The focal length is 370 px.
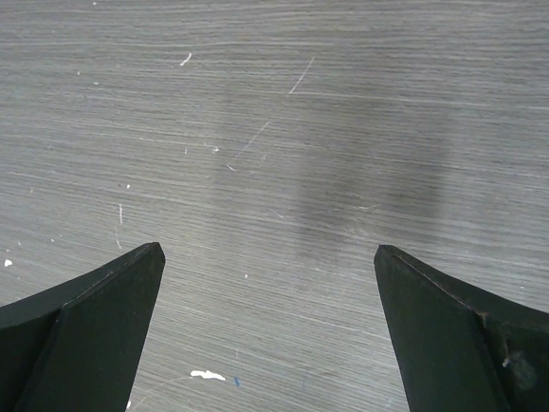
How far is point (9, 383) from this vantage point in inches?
2.57

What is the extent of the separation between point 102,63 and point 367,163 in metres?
0.232

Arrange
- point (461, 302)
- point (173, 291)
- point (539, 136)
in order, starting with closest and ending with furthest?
1. point (461, 302)
2. point (539, 136)
3. point (173, 291)

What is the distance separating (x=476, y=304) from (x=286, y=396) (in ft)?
0.748

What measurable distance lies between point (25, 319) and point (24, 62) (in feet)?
1.160

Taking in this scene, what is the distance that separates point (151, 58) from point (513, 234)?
282 mm

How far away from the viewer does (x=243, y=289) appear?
0.921 feet

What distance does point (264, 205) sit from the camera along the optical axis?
0.270m

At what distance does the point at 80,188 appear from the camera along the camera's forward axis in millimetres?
326

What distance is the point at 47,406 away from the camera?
0.076m

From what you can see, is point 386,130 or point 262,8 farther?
point 262,8

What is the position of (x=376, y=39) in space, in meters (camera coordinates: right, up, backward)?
(0.065, 0.105, -0.235)

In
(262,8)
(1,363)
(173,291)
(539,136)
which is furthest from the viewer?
(173,291)

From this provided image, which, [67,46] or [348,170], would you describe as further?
[67,46]

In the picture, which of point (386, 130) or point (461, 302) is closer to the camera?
point (461, 302)

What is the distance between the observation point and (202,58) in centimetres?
27.7

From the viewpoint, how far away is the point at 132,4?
0.293 metres

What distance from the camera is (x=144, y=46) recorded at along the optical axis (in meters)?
0.292

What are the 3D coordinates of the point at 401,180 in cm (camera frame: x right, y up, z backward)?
(8.1, 1.6, -23.7)

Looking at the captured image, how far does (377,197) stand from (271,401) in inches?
6.78

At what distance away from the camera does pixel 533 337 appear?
0.195 feet

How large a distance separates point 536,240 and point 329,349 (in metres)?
0.147

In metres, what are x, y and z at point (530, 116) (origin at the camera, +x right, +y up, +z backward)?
(0.146, 0.051, -0.211)
